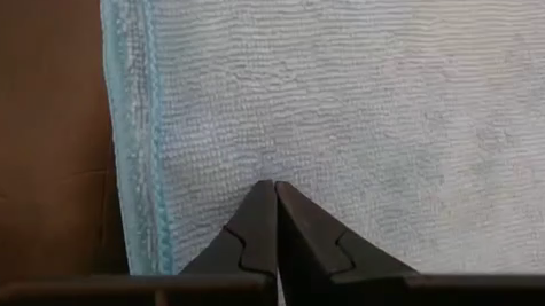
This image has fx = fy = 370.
Along the camera's viewing axis, point (452, 199) is 13.4 centimetres out.
A straight line from point (540, 269) to point (452, 199) would be 4.5 centimetres long.
The nearer to the camera, of point (540, 269) and point (156, 85), is point (156, 85).
The distance from the camera to point (46, 114) is 9.3 centimetres.
Judging by eye, point (23, 108) is 9.1 centimetres from the camera.
From the viewpoint of this photo, point (80, 179) is 9.5 centimetres away.
From the viewpoint of this photo, point (130, 185) is 9.8 centimetres away.
